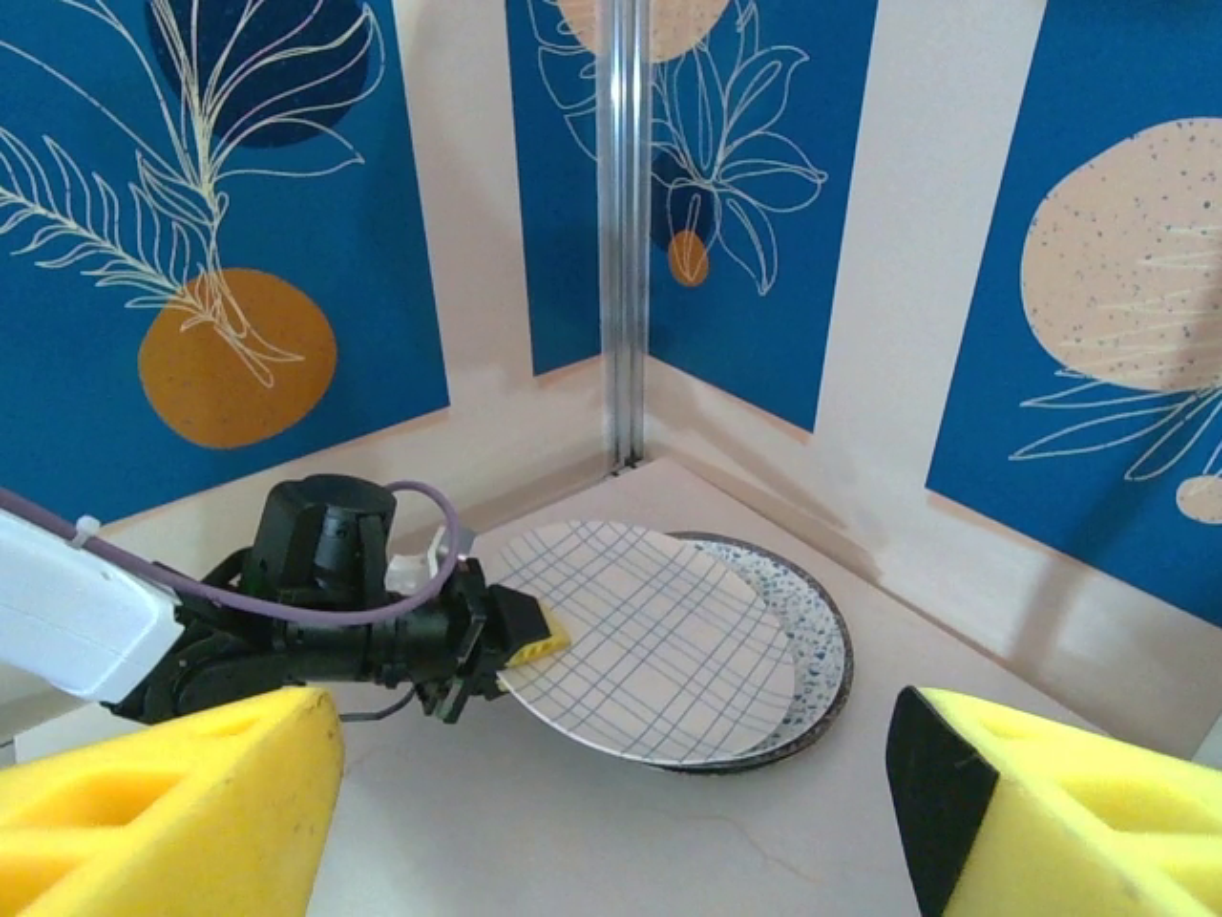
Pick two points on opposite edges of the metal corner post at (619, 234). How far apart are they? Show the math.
Real size ≈ 5.3 cm
Endpoints: (600, 234), (648, 234)
Size in the image = 648 − 600 = 48 px
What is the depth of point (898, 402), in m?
0.66
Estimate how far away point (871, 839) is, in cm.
52.0
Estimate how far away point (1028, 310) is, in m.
0.55
